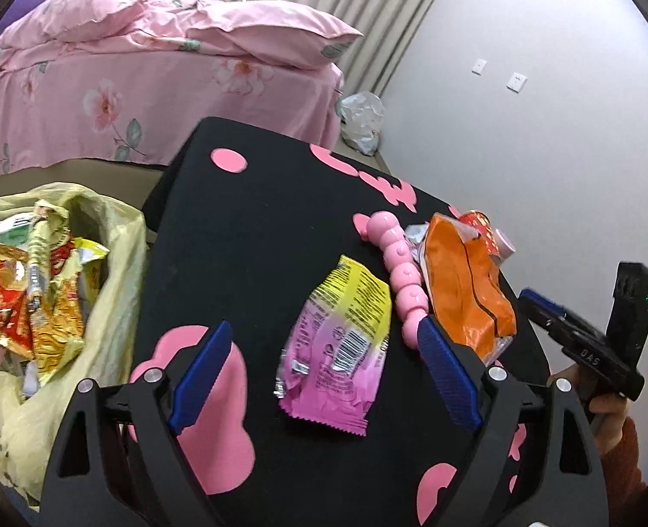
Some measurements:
Along the viewing direction, how far away is point (374, 249)? -> approx. 26 centimetres
Along the viewing direction, how far away is point (255, 133)? -> approx. 31 centimetres
Along the viewing direction, how far away is point (200, 255)? -> approx. 16 centimetres
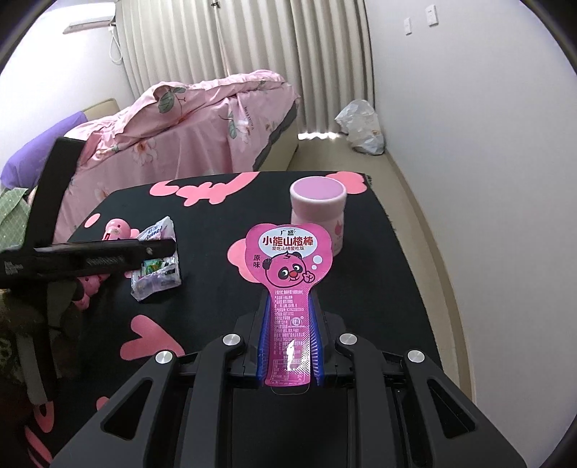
Along the viewing direction, how far away is point (333, 333)? -> approx. 9 centimetres
Along the viewing direction, how far away is point (448, 164)? -> approx. 63 centimetres
Along the viewing direction, how far away is point (386, 172)? -> approx. 133 centimetres
